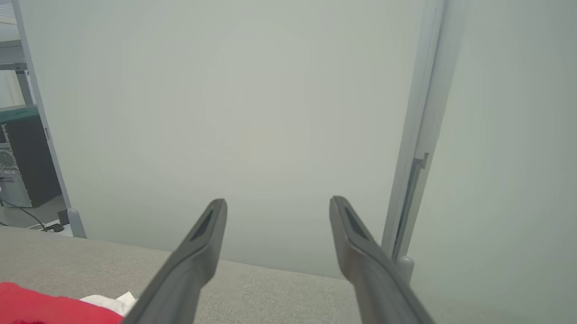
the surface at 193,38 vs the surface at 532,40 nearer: surface at 532,40
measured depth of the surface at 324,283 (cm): 36
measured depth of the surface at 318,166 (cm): 59
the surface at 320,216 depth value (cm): 63
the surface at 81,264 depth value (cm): 35
